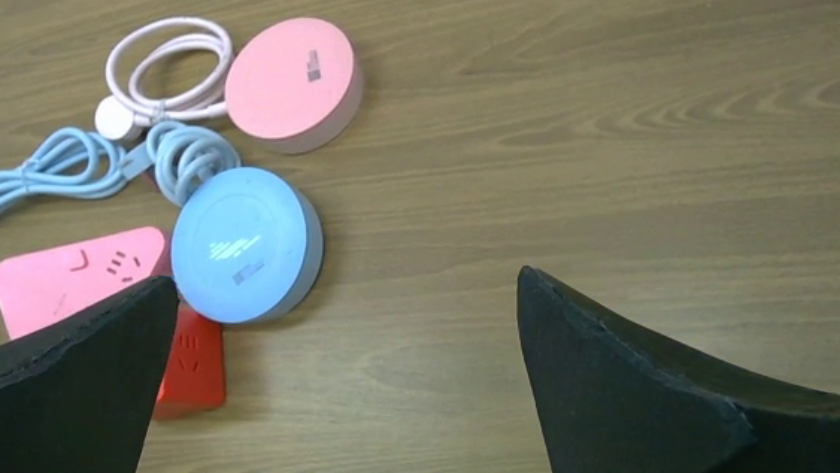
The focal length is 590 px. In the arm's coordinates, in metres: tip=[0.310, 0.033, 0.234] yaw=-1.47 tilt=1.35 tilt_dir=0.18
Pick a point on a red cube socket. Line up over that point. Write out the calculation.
Red cube socket: pixel (194, 384)
Going straight down, the gripper lands at: (489, 401)
Gap right in the picture ≈ -0.169 m
Gap up in the picture ≈ 0.016 m
Picture right, in the arm's axes = (cos(yaw), sin(yaw)) = (cos(-1.47), sin(-1.47)) = (0.101, -0.995)
Picture up, in the arm's axes = (-sin(yaw), cos(yaw)) = (0.995, 0.101)
Move = gap right × picture right + gap up × picture up = -0.169 × (0.101, -0.995) + 0.016 × (0.995, 0.101) = (-0.001, 0.170) m
Target = tip + move = (0.310, 0.033) + (-0.001, 0.170) = (0.309, 0.203) m
Distance to move = √((-0.001)² + 0.170²) = 0.170 m
Already lined up (within 0.02 m)? 0.170 ≥ 0.02, so no
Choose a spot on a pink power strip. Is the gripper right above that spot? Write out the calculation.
Pink power strip: pixel (42, 287)
Going straight down, the gripper lands at: (489, 401)
Gap right in the picture ≈ -0.295 m
Gap up in the picture ≈ 0.088 m
Picture right, in the arm's axes = (cos(yaw), sin(yaw)) = (cos(-1.47), sin(-1.47)) = (0.101, -0.995)
Picture up, in the arm's axes = (-sin(yaw), cos(yaw)) = (0.995, 0.101)
Move = gap right × picture right + gap up × picture up = -0.295 × (0.101, -0.995) + 0.088 × (0.995, 0.101) = (0.058, 0.302) m
Target = tip + move = (0.310, 0.033) + (0.058, 0.302) = (0.368, 0.335) m
Distance to move = √(0.058² + 0.302²) = 0.308 m
Lined up (within 0.02 m)? 0.308 ≥ 0.02, so no
